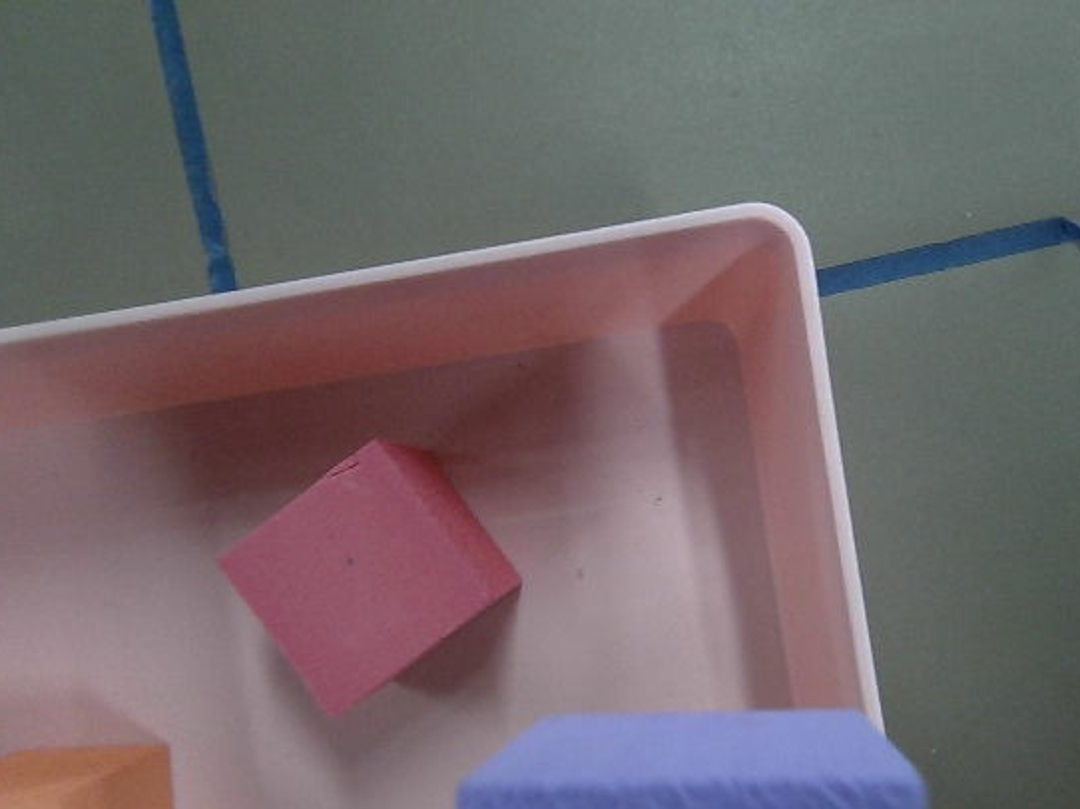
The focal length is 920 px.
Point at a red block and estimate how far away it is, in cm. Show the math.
Location: (377, 562)
Edges: (311, 489), (427, 651)
Size in pixels = sqrt((427 - 311)**2 + (651 - 489)**2) = 199 px
Real size ~ 6.1 cm
Depth = focal length * real size / size in pixels = 920 * 6.1 / 199 = 28.2 cm
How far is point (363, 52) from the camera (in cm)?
35.0
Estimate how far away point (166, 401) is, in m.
0.339
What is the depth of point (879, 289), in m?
0.339
